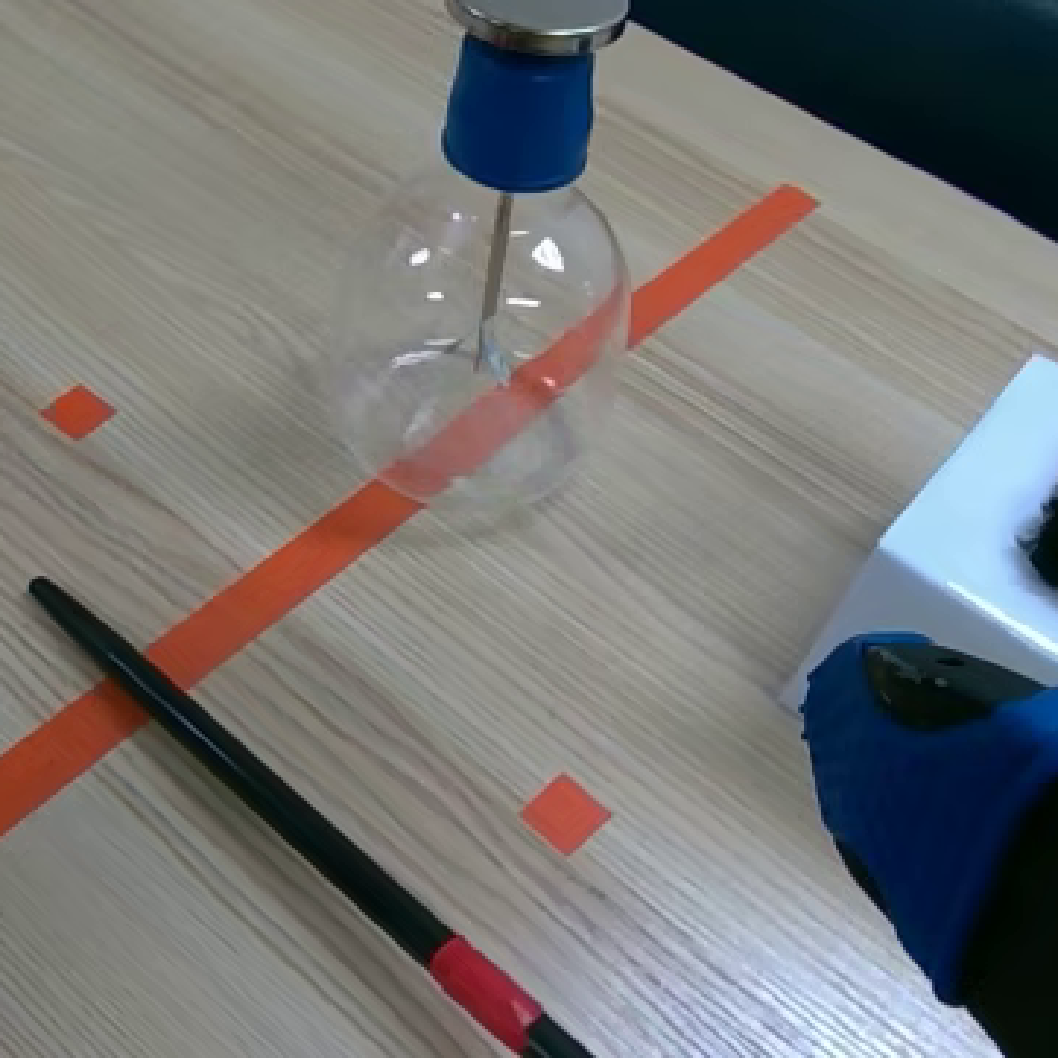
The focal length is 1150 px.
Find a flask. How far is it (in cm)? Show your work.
Position in the image: (477, 322)
Edge pixels: (385, 204), (622, 255)
Apparent size = √((622 − 385)² + (255 − 204)²) = 242 px
Physical size ≈ 7.3 cm
Depth = focal length × physical size / apparent size = 1150 × 7.3 / 242 = 34.7 cm
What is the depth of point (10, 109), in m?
0.489
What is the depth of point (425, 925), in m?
0.280
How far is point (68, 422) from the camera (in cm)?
39.1
